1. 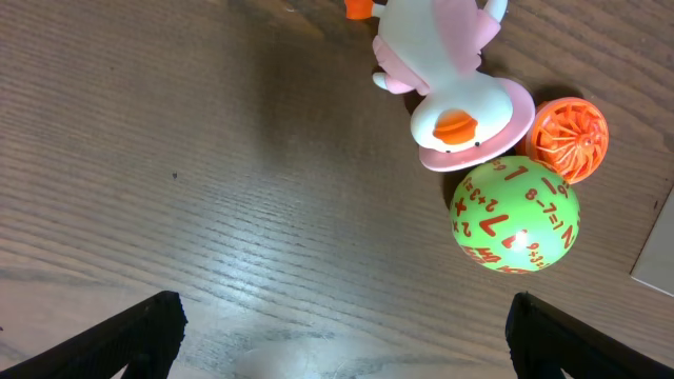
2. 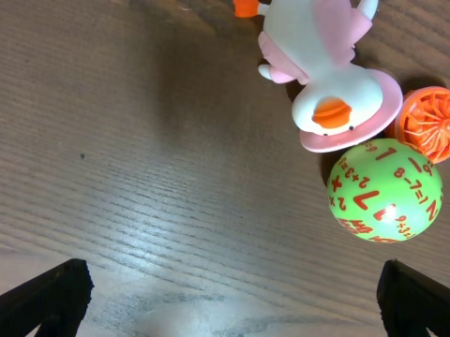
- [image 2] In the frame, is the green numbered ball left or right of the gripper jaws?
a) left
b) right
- b
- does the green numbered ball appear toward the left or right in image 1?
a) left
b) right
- b
